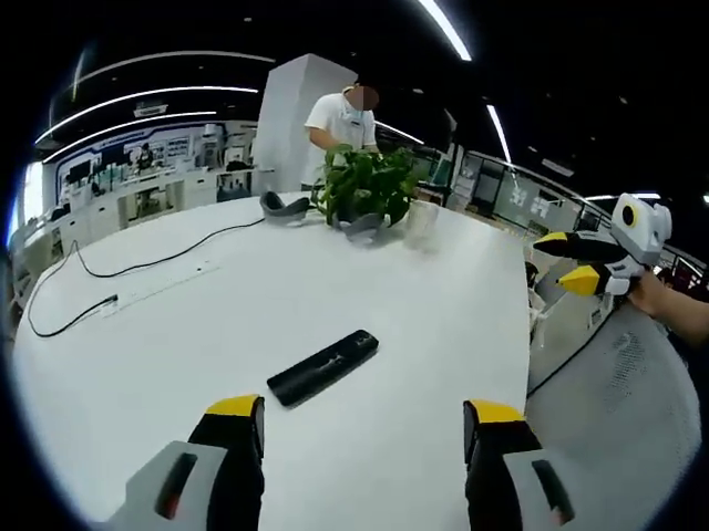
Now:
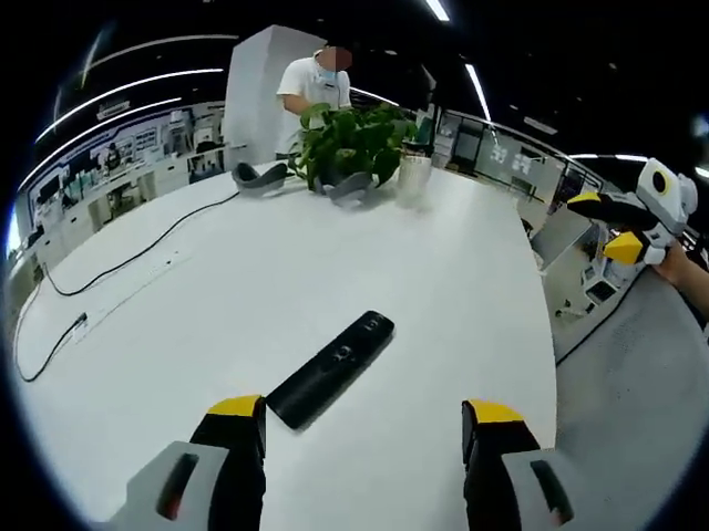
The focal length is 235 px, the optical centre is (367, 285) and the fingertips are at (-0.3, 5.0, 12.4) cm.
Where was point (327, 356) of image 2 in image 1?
[321, 358]
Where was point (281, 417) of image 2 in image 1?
[277, 396]
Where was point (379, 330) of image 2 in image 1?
[366, 345]
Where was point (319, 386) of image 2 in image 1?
[312, 378]
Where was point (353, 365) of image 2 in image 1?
[342, 366]
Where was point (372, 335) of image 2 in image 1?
[360, 348]
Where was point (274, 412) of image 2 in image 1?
[272, 391]
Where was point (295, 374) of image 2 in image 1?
[294, 366]
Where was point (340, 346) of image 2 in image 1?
[332, 352]
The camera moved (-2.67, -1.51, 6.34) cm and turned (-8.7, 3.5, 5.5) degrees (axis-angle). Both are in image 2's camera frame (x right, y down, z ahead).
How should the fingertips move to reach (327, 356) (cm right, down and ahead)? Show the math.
Same point in image 1: (321, 358)
Lens distortion: small
Corrected for the turn = (321, 358) rotated by (8.7, -3.5, -5.5) degrees = (313, 326)
Parallax in y = 326 - 356 = -30 px
Pixels from centre = 326 - 285 = 41 px
Depth = (focal length × move down - pixels from centre × move ahead) / parallax = (235 × (-1.51) - 41 × 6.34) / (-30) = (-354.85 - 259.94) / (-30) = -614.79 / (-30) = 20.5 cm
Right of the camera ≈ -3.6 cm
Down from the camera ≈ 6.5 cm
Offset = (right, down, depth) - fingertips = (-3.6, 6.5, 20.5) - (-0.3, 5.0, 12.4) = (-3.3, 1.5, 8.1) cm
Between the fingers? no
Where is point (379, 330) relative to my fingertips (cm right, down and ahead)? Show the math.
Same point in image 1: (366, 345)
Lens distortion: small
Corrected for the turn = (366, 345) rotated by (8.7, -3.5, -5.5) degrees = (356, 309)
Parallax in x = 356 - 379 = -23 px
Pixels from centre = 356 - 367 = -11 px
Depth = (focal length × move right - pixels from centre × move ahead) / parallax = (235 × (-2.67) - (-11) × 6.34) / (-23) = (-627.45 - (-69.74)) / (-23) = -557.71 / (-23) = 24.2 cm
Right of the camera = (x - centre x) × depth / focal length = (379 - 367) × 24.2 / 235 = 1.2 cm
Down from the camera = (y - centre y) × depth / focal length = (330 - 285) × 24.2 / 235 = 4.6 cm
Offset = (right, down, depth) - fingertips = (1.2, 4.6, 24.2) - (-0.3, 5.0, 12.4) = (1.5, -0.4, 11.8) cm
Between the fingers? no
